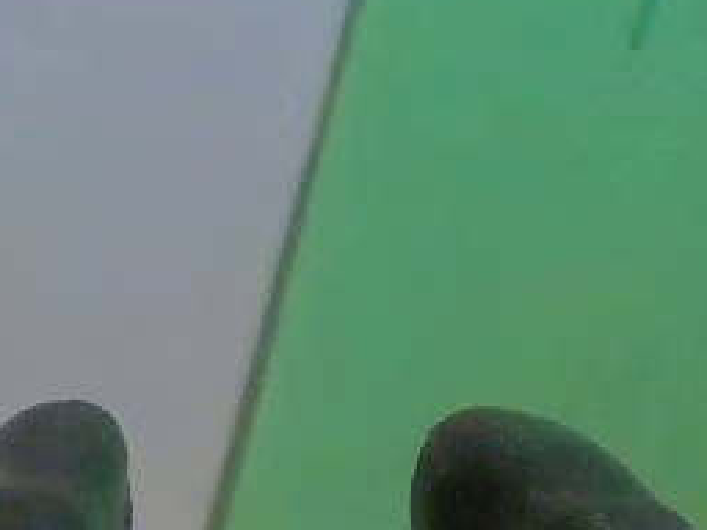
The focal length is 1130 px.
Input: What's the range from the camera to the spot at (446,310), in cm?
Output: about 38.4 centimeters
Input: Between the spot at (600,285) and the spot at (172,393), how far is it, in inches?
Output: about 6.0 inches
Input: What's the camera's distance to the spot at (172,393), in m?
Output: about 0.360 meters
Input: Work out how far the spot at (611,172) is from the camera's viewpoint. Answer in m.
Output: about 0.383 meters
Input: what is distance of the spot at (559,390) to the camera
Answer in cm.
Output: about 42.1 centimeters
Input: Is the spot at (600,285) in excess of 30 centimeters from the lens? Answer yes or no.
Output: yes
